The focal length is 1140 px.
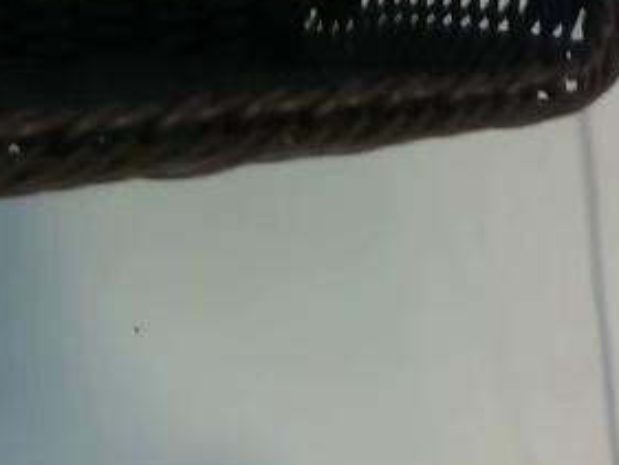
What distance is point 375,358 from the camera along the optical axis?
1.390 feet

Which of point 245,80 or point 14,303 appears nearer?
point 245,80

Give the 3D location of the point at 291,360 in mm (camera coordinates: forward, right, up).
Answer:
(399, -6, -44)

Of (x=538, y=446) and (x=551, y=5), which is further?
(x=538, y=446)

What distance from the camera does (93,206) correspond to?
1.140 ft

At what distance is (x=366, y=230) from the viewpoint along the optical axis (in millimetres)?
419

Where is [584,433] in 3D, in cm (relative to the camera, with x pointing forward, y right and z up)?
(50.0, 11.5, -8.4)

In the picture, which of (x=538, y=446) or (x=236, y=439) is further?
(x=538, y=446)

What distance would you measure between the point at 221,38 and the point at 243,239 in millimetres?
67

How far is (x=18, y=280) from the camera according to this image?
0.33 metres

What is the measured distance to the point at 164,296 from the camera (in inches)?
14.36

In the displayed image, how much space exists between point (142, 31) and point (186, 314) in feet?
0.30

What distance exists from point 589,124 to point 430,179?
95mm

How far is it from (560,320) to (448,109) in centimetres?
21.2

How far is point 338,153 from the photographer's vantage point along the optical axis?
0.28 meters

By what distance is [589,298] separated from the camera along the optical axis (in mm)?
500

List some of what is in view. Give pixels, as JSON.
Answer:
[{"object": "thin cable", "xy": [609, 384]}]

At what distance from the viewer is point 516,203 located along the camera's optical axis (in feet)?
1.54
